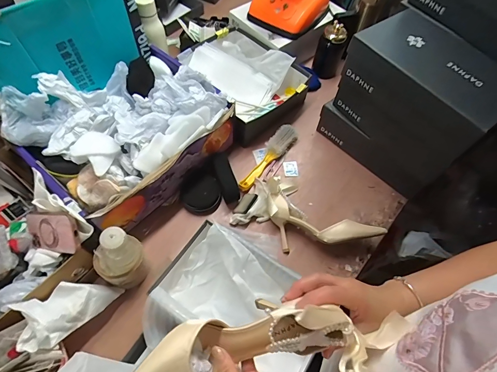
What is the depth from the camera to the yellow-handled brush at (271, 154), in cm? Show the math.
Edge pixels: (293, 127), (240, 188)
Physical size across the line of sight: about 20.9 cm
Size in pixels = sqrt((293 - 240)^2 + (188 - 127)^2) = 81 px
Focal length: about 310 px
Distance = focal length * physical size / size in pixels = 310 * 20.9 / 81 = 80.0 cm
